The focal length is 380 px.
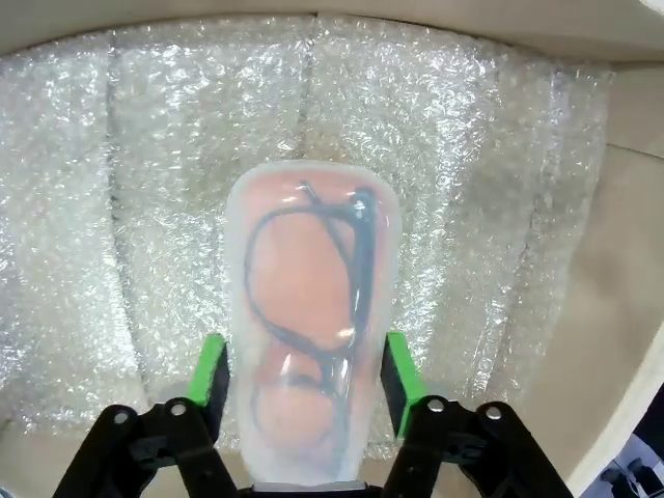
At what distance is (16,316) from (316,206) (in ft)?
0.712

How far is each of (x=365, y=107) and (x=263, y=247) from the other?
0.071m

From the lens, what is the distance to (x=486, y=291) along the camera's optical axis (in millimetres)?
178

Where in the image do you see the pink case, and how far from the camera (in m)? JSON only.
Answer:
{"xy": [312, 259], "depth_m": 0.124}

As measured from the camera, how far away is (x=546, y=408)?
158 millimetres

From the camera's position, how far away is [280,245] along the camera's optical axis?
0.404 feet

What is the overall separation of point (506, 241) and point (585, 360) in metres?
0.068

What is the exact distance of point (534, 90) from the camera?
0.135 metres

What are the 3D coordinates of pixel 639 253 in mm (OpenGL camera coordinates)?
(118, 1, -110)

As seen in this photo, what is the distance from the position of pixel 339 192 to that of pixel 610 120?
120mm

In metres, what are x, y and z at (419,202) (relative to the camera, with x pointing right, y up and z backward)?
(0.038, 0.024, -0.162)

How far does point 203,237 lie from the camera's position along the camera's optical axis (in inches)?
6.63

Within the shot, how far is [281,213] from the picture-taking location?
0.397 ft

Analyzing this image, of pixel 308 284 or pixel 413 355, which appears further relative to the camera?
pixel 413 355

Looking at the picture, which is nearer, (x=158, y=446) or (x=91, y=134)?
(x=158, y=446)

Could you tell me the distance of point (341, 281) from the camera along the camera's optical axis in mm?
126

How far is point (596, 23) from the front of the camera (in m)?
0.079

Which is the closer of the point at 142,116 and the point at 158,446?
the point at 158,446
